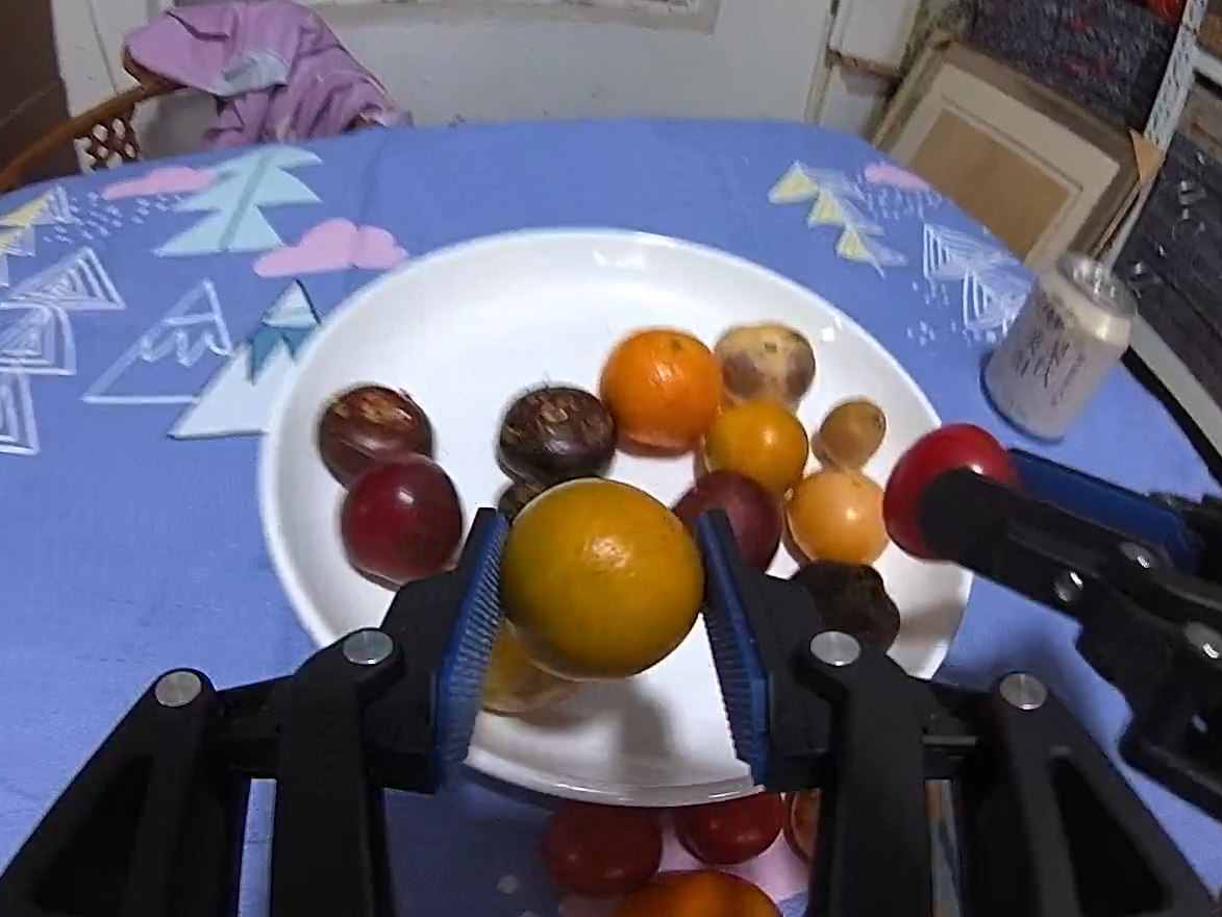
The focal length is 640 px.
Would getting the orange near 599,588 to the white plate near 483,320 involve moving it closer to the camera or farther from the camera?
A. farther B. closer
A
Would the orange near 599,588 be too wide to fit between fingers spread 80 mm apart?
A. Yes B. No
B
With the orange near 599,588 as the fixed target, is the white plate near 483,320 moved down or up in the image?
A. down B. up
A
